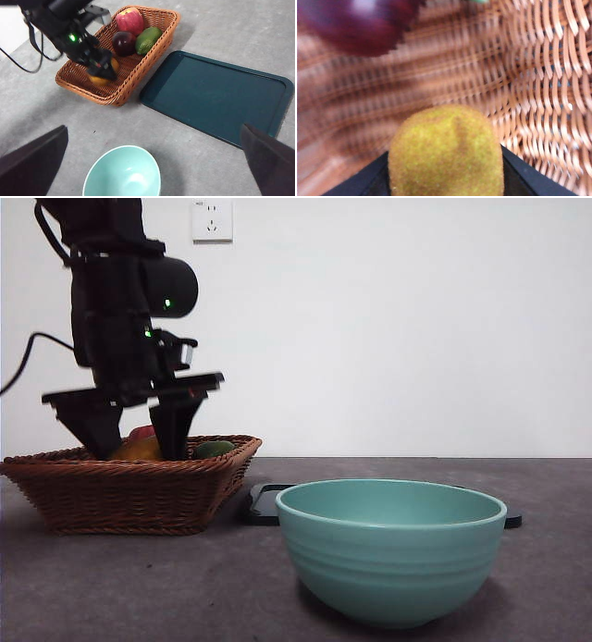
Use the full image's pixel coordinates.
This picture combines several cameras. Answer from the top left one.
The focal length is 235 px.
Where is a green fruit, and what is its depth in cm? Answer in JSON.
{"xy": [148, 39], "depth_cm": 53.4}
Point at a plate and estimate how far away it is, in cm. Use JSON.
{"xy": [218, 96], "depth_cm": 45.4}
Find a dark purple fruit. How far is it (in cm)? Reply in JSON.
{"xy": [123, 42], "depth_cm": 54.6}
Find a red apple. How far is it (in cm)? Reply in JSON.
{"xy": [130, 20], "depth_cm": 58.1}
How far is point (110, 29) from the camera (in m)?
0.61
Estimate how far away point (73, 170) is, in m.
0.44
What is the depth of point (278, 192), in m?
0.09
